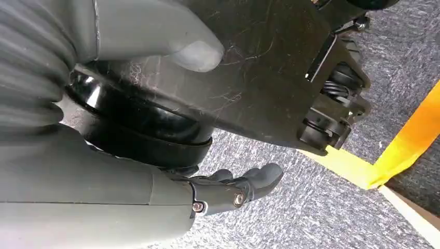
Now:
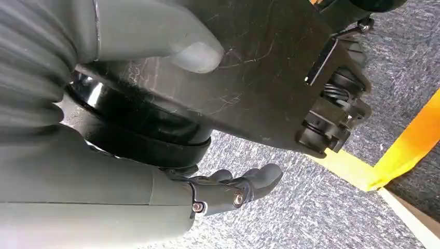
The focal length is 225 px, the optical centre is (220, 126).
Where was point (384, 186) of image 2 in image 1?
[385, 184]
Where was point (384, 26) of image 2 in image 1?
[379, 24]
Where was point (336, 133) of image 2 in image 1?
[337, 130]
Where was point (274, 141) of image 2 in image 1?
[275, 139]
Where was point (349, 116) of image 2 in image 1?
[350, 113]
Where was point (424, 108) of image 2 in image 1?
[421, 105]
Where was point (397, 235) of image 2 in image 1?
[399, 232]
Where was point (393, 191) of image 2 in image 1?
[393, 188]
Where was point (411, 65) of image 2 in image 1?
[407, 62]
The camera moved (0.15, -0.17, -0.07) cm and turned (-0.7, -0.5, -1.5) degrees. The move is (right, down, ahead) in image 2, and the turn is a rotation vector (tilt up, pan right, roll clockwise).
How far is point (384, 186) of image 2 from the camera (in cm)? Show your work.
Match in image 1: (385, 184)
Lens distortion: small
Corrected for the turn = (385, 184) rotated by (0.7, 0.5, 1.5) degrees = (386, 186)
Shift in x = 386 - 384 = 2 px, too small to triangulate
Depth ~ 41.4 cm
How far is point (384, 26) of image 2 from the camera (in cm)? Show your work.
Match in image 1: (379, 24)
Lens distortion: small
Corrected for the turn = (379, 24) rotated by (0.7, 0.5, 1.5) degrees = (386, 24)
Shift in x = 386 - 384 = 2 px, too small to triangulate
Depth ~ 42.6 cm
